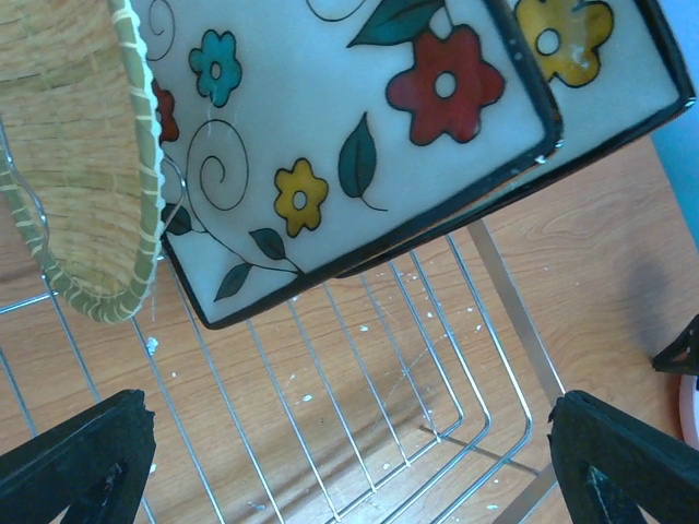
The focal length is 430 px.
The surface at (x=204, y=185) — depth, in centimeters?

23.3

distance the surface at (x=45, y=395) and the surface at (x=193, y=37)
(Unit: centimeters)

21.0

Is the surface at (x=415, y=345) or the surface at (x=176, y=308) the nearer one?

surface at (x=176, y=308)

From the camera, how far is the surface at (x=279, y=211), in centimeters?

20.4

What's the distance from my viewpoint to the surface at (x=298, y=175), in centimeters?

19.3

